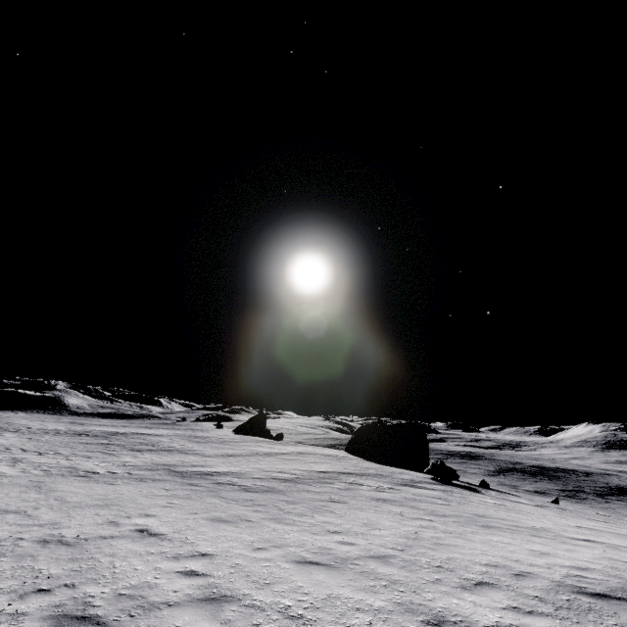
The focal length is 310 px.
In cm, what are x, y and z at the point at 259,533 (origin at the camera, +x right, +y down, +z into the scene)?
(-150, 606, 863)

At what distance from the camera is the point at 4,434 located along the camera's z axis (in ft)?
118

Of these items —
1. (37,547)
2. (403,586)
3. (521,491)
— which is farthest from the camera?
(521,491)

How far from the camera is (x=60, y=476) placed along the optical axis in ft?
51.9

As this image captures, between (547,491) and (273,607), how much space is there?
240 ft

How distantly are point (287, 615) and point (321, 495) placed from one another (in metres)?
11.2

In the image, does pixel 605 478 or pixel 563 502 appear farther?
pixel 605 478

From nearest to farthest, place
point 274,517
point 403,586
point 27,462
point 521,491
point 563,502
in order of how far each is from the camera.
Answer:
point 403,586, point 274,517, point 27,462, point 563,502, point 521,491

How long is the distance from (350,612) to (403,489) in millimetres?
15400

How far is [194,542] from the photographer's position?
7.61 metres

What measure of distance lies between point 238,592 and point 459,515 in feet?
37.5

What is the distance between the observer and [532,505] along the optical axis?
19047 mm

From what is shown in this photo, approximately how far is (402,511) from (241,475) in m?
10.6

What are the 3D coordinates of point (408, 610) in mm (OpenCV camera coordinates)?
(1525, 4798, 5059)

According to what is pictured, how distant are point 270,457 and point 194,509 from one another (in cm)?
2184

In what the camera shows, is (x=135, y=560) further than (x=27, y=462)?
No

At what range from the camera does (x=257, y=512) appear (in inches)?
433

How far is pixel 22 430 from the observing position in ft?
137

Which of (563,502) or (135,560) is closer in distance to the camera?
(135,560)

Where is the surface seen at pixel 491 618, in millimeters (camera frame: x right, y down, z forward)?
(2851, 4894, 5027)

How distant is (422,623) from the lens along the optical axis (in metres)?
4.73

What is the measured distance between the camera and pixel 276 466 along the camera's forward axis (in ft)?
80.7

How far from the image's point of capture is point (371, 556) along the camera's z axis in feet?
24.2
